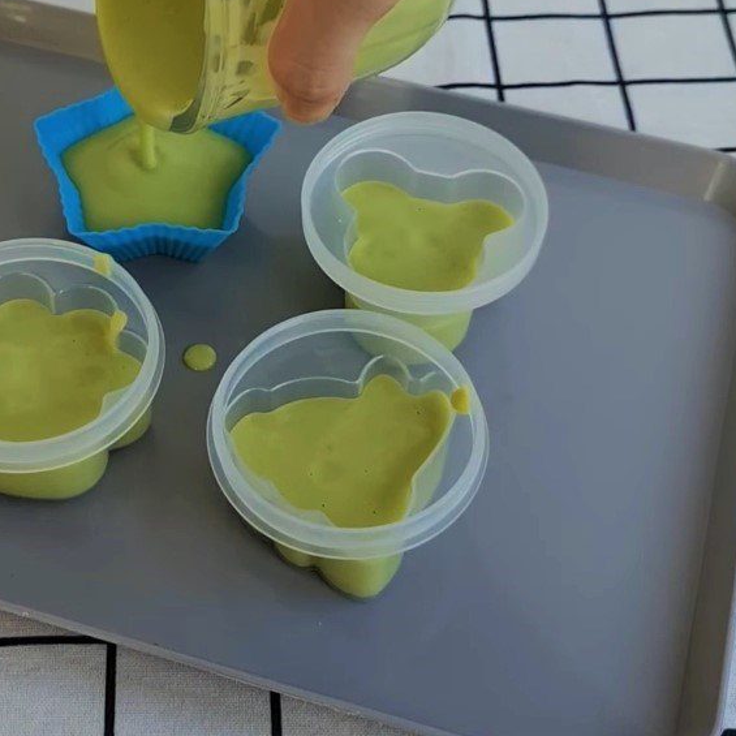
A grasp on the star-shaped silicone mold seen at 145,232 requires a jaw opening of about 6 centimeters.
